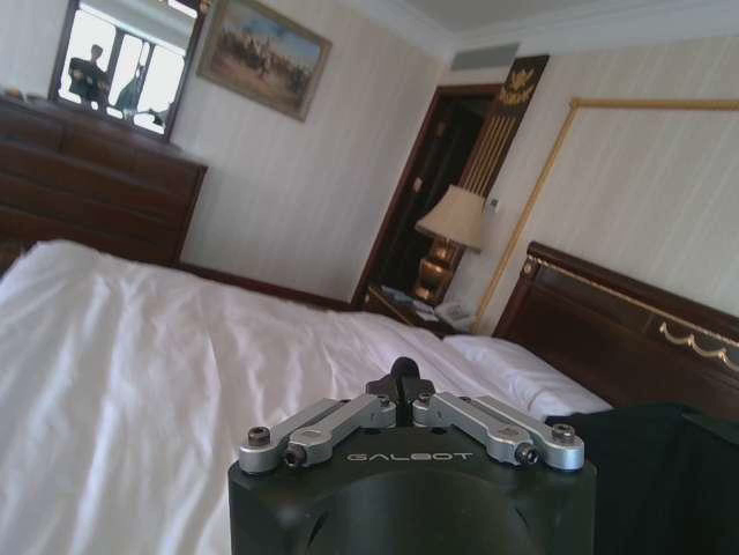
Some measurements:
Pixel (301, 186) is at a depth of three hundred forty-nine centimetres.
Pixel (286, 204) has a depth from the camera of three hundred forty-nine centimetres.
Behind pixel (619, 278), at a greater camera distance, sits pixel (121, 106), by eighty-seven centimetres.
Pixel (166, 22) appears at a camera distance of two hundred seventy-four centimetres.
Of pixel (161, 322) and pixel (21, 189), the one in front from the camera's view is pixel (161, 322).
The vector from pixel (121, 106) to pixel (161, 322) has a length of two hundred twenty-eight centimetres.
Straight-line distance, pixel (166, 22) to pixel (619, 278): two hundred eighty-nine centimetres.
